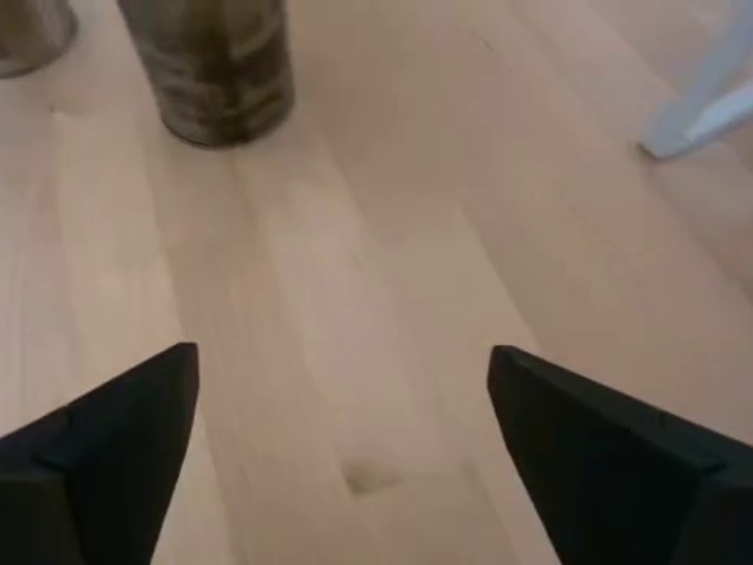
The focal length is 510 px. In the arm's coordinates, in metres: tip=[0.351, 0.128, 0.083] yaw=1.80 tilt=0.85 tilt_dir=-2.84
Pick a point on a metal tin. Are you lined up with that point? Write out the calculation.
Metal tin: pixel (212, 41)
Spot straight below the gripper: (349, 448)
Offset right in the image: about -0.050 m
Offset up in the image: about 0.153 m
Image right, in the arm's axes = (cos(yaw), sin(yaw)) = (cos(1.80), sin(1.80)) = (-0.227, 0.974)
Image up, in the arm's axes = (-sin(yaw), cos(yaw)) = (-0.974, -0.227)
Move = offset right * image right + offset up * image up = -0.050 * (-0.227, 0.974) + 0.153 * (-0.974, -0.227) = (-0.138, -0.083) m
Goal = tip + move = (0.351, 0.128) + (-0.138, -0.083) = (0.213, 0.045) m
Distance to move = sqrt((-0.138)^2 + (-0.083)^2) = 0.161 m
Lined up (within 0.02 m)? 0.161 >= 0.02, so no
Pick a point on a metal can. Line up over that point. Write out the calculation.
Metal can: pixel (7, 36)
Spot straight below the gripper: (349, 448)
Offset right in the image: about -0.183 m
Offset up in the image: about 0.219 m
Image right, in the arm's axes = (cos(yaw), sin(yaw)) = (cos(1.80), sin(1.80)) = (-0.227, 0.974)
Image up, in the arm's axes = (-sin(yaw), cos(yaw)) = (-0.974, -0.227)
Move = offset right * image right + offset up * image up = -0.183 * (-0.227, 0.974) + 0.219 * (-0.974, -0.227) = (-0.172, -0.228) m
Goal = tip + move = (0.351, 0.128) + (-0.172, -0.228) = (0.179, -0.100) m
Distance to move = sqrt((-0.172)^2 + (-0.228)^2) = 0.286 m
Lined up before moving (within 0.02 m)? 0.286 >= 0.02, so no
